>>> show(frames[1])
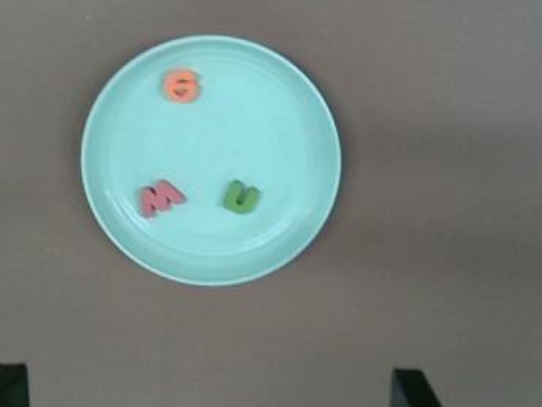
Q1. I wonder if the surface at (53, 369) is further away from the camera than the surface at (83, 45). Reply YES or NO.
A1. YES

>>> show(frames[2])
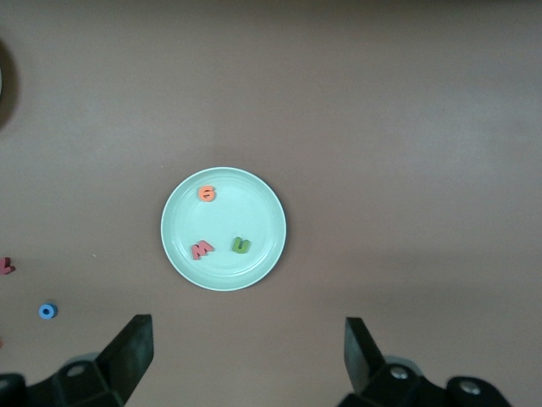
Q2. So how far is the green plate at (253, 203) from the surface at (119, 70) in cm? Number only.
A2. 30.4

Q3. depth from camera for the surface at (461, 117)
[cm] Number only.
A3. 53.2

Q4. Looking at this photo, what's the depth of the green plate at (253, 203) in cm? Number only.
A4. 53.2

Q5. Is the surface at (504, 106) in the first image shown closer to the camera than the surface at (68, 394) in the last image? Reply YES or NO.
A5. NO

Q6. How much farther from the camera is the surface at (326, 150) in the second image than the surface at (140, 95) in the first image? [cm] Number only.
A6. 7.1

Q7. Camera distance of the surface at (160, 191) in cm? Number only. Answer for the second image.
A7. 54.0

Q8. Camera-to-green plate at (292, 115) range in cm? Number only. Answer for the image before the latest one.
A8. 47.4

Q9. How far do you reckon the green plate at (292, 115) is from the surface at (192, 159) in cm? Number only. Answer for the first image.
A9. 8.7

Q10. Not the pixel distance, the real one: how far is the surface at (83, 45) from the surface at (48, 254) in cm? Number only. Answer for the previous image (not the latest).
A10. 17.8

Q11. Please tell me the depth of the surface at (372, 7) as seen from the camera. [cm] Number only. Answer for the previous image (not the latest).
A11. 46.1

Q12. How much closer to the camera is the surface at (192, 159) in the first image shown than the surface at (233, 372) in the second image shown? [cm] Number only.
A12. 7.5

